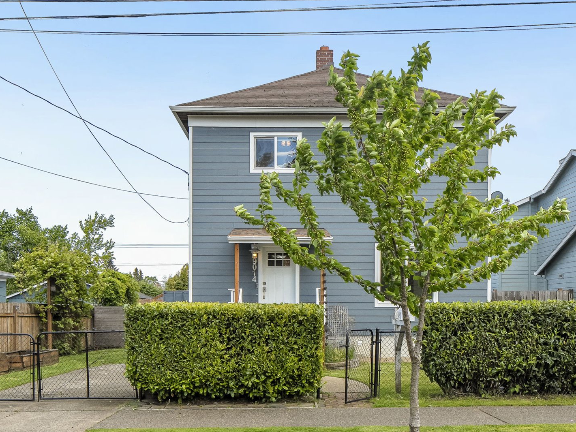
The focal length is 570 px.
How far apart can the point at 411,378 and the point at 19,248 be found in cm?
5209

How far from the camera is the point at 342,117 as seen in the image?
50.5 ft

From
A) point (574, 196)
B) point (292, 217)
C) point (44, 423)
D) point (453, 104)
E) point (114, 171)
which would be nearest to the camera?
point (453, 104)

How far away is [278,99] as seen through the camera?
15908 millimetres

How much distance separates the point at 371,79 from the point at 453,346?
4.67 meters

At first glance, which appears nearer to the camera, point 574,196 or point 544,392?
point 544,392

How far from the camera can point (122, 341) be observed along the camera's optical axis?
66.9 feet

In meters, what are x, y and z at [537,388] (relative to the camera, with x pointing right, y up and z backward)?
(3.89, -2.70, -8.80)

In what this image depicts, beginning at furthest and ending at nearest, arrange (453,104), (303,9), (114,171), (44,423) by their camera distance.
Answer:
(114,171), (303,9), (44,423), (453,104)

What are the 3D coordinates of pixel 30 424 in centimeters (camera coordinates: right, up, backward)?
(-332, -269, -751)

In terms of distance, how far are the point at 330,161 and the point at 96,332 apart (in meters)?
4.96

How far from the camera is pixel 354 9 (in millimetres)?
13182

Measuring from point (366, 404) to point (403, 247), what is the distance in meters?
3.33

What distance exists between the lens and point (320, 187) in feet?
21.6

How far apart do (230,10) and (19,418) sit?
362 inches

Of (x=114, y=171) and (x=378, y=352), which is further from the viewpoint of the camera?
(x=114, y=171)

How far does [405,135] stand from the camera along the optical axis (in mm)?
6009

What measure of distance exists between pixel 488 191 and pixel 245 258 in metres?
6.84

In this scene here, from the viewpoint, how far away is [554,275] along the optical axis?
74.6 feet

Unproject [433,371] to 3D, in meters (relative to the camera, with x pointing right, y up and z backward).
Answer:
(2.24, -2.39, -8.70)

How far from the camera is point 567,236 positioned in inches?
821

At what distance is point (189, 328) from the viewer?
28.0ft

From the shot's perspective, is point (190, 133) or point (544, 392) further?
point (190, 133)
